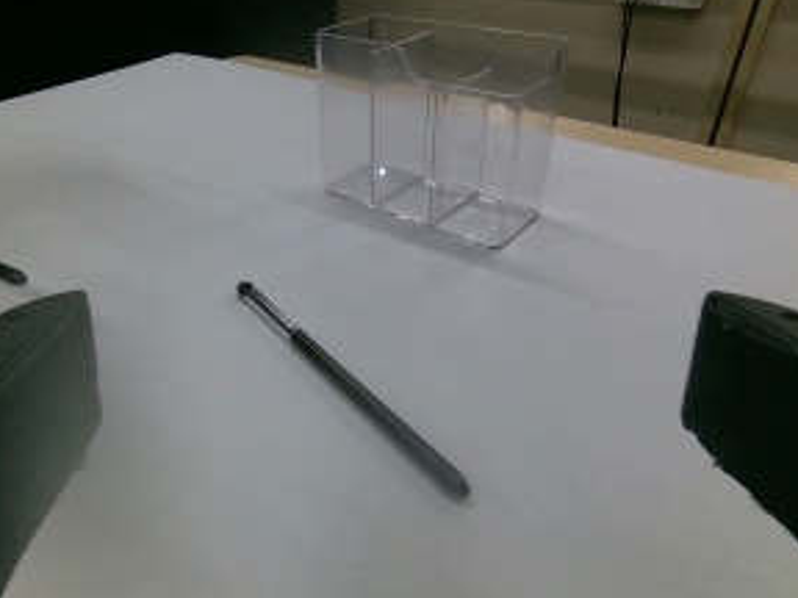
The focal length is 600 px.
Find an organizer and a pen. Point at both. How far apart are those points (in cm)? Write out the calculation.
Organizer: pixel (439, 89), depth ~ 30.1 cm
Pen: pixel (422, 455), depth ~ 20.8 cm
Offset across the image ~ 15.6 cm
Depth offset = 30.1 - 20.8 = 9.3 cm
Total distance = sqrt(offset across the image**2 + depth offset**2) = sqrt(15.6**2 + 9.3**2) = 18.2 cm
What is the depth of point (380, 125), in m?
0.336
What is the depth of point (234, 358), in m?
0.260
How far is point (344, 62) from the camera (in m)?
0.334
